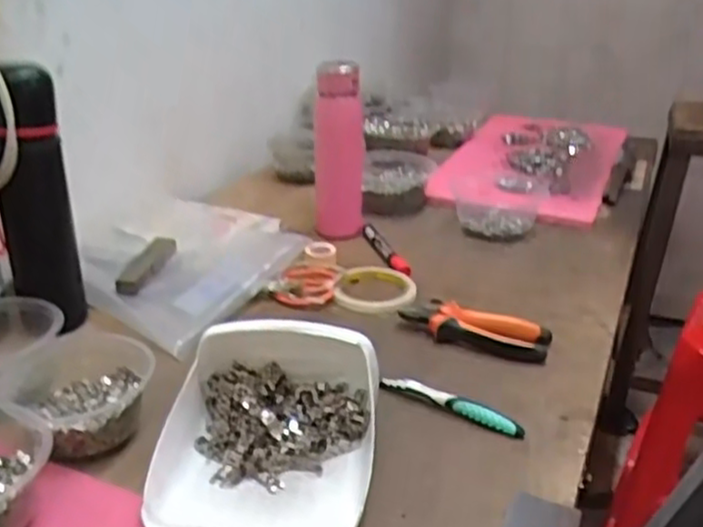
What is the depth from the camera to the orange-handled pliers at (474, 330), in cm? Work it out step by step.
Edge pixels: (398, 311), (548, 346)
Real size across the view ≈ 15.7 cm
Apparent size = sqrt((548 - 398)^2 + (346 - 311)^2) = 154 px
Focal length ≈ 730 px
Depth = focal length * real size / apparent size = 730 * 15.7 / 154 = 74.4 cm
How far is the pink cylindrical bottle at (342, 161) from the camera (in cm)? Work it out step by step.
Edge pixels: (339, 60), (339, 239)
Real size across the view ≈ 23.4 cm
Apparent size = 239 - 60 = 179 px
Depth = focal length * real size / apparent size = 730 * 23.4 / 179 = 95.4 cm
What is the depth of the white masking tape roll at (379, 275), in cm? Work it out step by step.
Edge pixels: (335, 285), (416, 295)
Real size across the view ≈ 9.3 cm
Apparent size = sqrt((416 - 335)^2 + (295 - 285)^2) = 82 px
Depth = focal length * real size / apparent size = 730 * 9.3 / 82 = 82.8 cm
